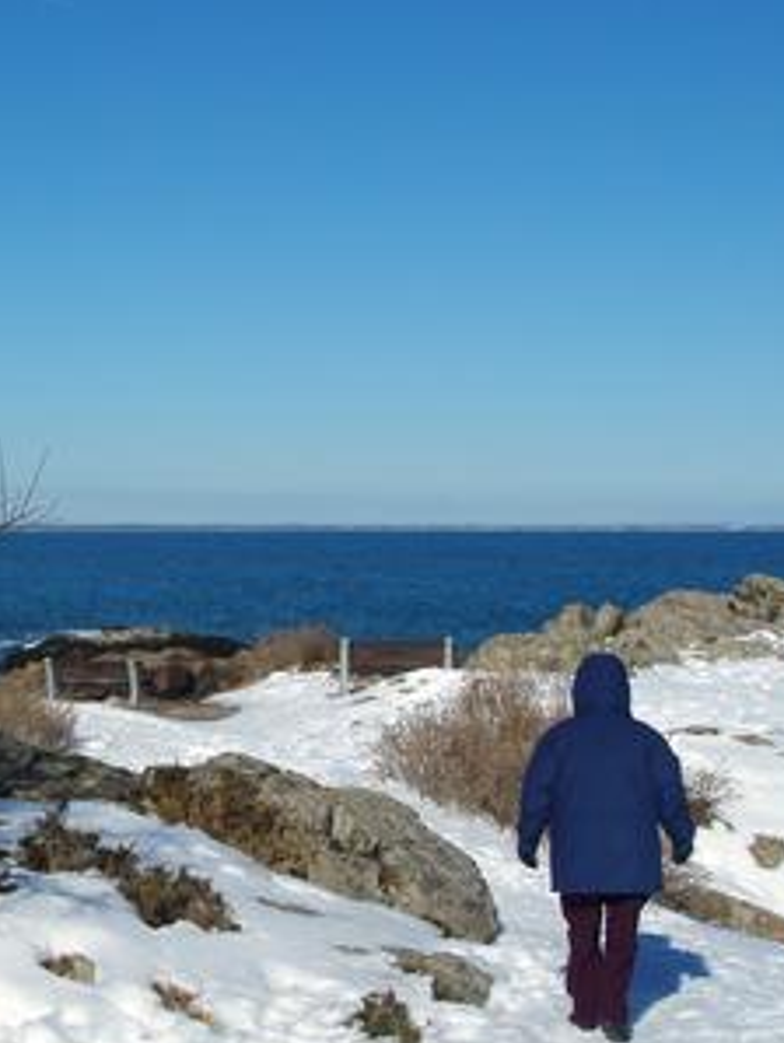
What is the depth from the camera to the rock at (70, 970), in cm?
748.8
